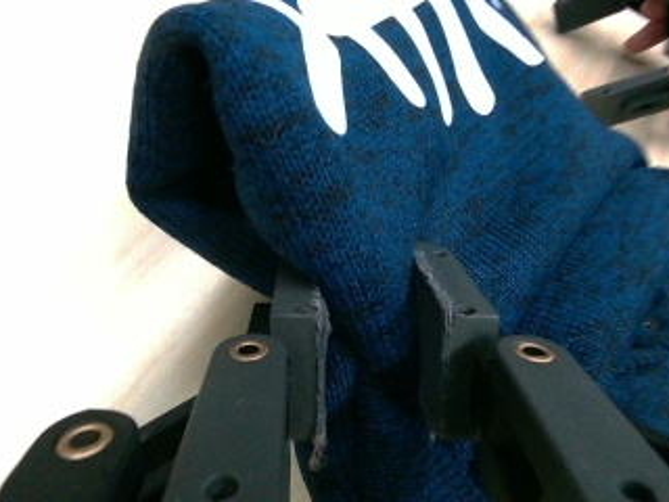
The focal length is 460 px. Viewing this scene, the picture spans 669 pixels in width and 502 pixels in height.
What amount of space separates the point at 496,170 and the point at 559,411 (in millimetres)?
103

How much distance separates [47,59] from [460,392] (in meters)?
0.204

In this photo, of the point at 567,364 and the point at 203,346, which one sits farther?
the point at 203,346

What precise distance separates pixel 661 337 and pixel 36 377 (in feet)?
0.591

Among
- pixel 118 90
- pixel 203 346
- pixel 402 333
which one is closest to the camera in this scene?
pixel 402 333

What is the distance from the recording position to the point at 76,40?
0.193 meters

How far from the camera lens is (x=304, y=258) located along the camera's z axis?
87 millimetres

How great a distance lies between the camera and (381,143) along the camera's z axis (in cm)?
10.3

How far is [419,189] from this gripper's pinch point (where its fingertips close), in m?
0.027

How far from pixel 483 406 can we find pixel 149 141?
0.263 ft

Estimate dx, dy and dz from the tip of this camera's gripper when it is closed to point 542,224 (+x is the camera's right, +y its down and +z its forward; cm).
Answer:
(5.6, -1.5, 2.5)

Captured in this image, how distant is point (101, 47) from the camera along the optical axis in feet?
0.640

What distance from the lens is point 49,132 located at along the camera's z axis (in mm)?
166

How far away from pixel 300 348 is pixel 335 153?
1.43 inches

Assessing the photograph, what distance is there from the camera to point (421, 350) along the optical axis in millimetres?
92

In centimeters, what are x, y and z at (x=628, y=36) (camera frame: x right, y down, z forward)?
(21.3, -15.6, 33.2)

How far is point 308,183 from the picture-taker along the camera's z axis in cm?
8.3

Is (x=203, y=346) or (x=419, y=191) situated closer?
(x=419, y=191)

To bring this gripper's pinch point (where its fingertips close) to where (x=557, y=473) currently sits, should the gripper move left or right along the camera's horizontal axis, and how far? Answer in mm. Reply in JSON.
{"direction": "right", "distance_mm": 17}

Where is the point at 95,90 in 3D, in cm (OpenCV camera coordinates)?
(-9.8, -6.5, 18.2)

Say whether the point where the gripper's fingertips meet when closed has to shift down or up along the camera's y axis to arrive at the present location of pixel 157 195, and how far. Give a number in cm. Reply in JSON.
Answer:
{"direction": "up", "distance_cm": 2.0}

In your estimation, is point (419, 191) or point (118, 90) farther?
point (118, 90)

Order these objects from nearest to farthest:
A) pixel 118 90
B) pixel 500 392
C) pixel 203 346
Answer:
pixel 500 392 → pixel 203 346 → pixel 118 90

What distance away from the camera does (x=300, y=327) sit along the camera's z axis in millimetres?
77

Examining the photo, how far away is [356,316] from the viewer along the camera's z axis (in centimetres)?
8.9

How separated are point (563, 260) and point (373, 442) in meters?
0.085

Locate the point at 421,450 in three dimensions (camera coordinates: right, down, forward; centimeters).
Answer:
(1.7, 3.9, 9.0)
